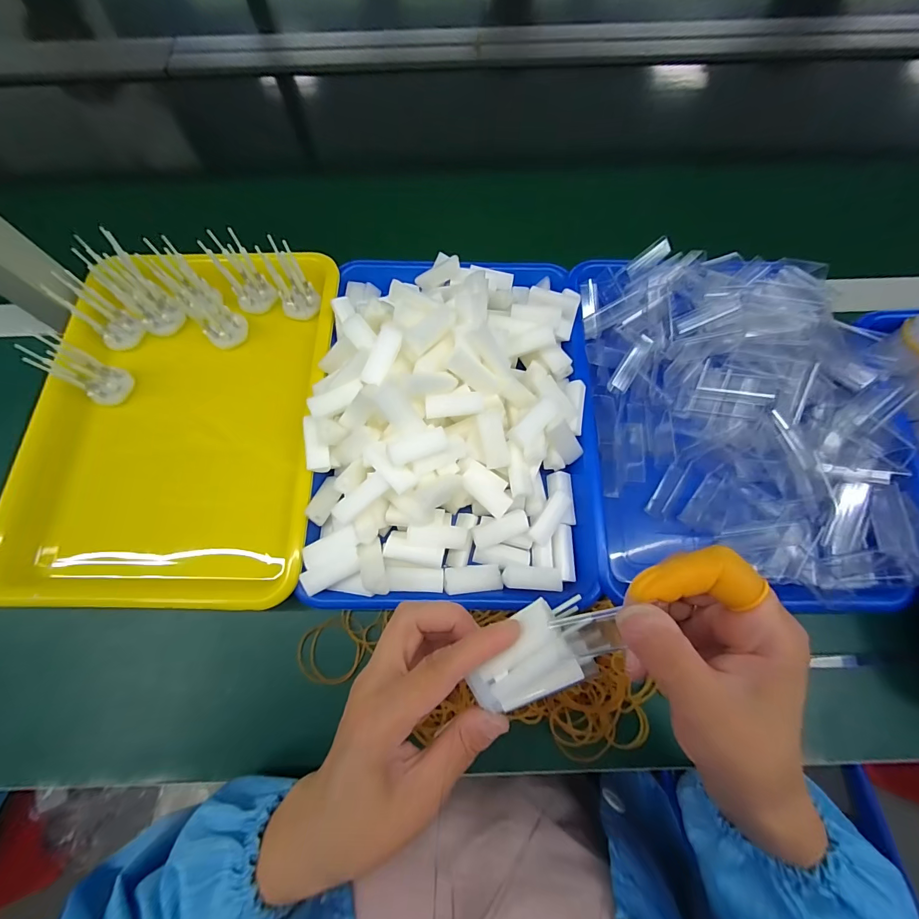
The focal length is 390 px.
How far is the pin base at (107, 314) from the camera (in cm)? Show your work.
Edges: (51, 273), (137, 345)
Real span ≈ 10.5 cm
Span in the image = √((137 - 51)² + (345 - 273)²) = 112 px
Distance from the camera = focal length · real span / span in the image = 390 · 10.5 / 112 = 36.6 cm
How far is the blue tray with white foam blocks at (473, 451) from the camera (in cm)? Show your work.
Edges: (451, 257), (451, 597)
Real span ≈ 28.6 cm
Span in the image = 597 - 257 = 340 px
Distance from the camera = focal length · real span / span in the image = 390 · 28.6 / 340 = 32.8 cm
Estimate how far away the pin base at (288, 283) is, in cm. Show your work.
Edges: (267, 235), (316, 314)
Real span ≈ 8.9 cm
Span in the image = √((316 - 267)² + (314 - 235)²) = 93 px
Distance from the camera = focal length · real span / span in the image = 390 · 8.9 / 93 = 37.3 cm
